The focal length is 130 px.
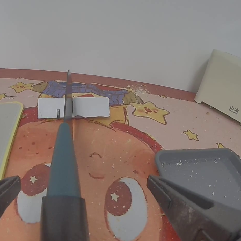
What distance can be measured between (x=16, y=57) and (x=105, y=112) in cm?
44.0

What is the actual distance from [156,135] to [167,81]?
29.5cm

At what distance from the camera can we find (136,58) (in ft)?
1.33

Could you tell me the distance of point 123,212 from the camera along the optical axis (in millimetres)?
112

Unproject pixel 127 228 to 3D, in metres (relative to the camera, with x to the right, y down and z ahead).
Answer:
(0.011, 0.092, 0.100)

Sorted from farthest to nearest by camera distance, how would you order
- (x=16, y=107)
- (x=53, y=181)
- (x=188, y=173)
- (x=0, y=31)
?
(x=0, y=31) > (x=16, y=107) > (x=188, y=173) > (x=53, y=181)

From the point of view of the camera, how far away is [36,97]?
241 mm

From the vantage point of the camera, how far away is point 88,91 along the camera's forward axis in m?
0.31

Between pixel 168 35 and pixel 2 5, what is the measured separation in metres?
0.57

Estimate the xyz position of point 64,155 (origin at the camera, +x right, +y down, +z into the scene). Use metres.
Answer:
(-0.034, 0.023, 0.079)

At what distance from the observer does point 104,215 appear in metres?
0.10

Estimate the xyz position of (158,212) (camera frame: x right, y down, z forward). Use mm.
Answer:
(41, 87, 118)

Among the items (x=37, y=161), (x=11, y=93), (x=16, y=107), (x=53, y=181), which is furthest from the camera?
(x=11, y=93)

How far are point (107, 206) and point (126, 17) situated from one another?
43.9 centimetres

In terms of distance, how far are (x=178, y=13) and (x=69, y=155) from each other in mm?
475

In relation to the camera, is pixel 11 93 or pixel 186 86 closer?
pixel 11 93

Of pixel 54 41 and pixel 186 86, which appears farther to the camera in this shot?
pixel 186 86

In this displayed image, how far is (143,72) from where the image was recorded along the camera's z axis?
1.416 feet

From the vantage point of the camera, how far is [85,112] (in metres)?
0.20

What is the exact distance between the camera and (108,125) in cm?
21.5

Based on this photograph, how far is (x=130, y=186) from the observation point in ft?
0.45

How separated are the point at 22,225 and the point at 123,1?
49.7 cm

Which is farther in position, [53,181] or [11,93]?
[11,93]
